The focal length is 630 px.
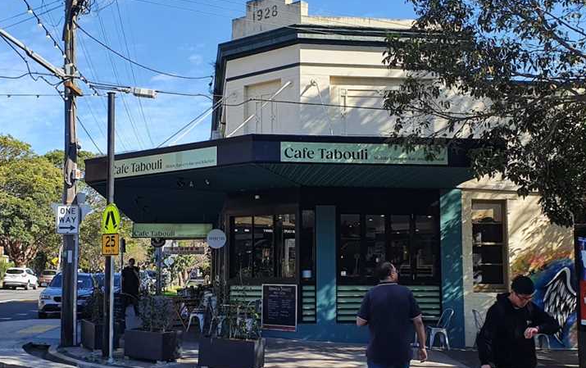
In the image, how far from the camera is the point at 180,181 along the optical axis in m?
14.7

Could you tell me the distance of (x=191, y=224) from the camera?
27319 mm

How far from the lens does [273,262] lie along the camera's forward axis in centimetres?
1494

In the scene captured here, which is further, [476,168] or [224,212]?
[224,212]

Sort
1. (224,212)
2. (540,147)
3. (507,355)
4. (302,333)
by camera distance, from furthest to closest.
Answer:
(224,212), (302,333), (540,147), (507,355)

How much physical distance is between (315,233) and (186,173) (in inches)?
127

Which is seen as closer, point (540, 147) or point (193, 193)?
point (540, 147)

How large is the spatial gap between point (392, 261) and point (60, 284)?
45.4ft

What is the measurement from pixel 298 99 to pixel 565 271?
24.7 ft

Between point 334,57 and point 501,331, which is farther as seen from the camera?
point 334,57

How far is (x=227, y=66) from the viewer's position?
55.3ft

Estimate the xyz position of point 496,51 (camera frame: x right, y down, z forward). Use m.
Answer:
(3.57, -2.33, 11.09)

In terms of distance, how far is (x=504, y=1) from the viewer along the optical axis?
1087cm

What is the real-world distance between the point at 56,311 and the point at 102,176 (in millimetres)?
9657

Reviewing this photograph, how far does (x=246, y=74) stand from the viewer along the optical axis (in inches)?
647

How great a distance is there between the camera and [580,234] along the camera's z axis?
11720 mm

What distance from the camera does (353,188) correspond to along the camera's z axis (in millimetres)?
14659

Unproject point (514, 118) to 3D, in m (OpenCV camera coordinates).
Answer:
(3.97, -1.17, 11.32)

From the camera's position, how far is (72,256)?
1361cm

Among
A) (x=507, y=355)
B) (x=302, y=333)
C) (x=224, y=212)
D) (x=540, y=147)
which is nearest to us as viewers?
(x=507, y=355)

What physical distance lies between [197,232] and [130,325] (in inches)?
396

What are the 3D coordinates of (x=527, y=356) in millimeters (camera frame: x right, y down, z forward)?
(2085, 1531, 5584)

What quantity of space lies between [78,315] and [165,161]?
7.63 meters
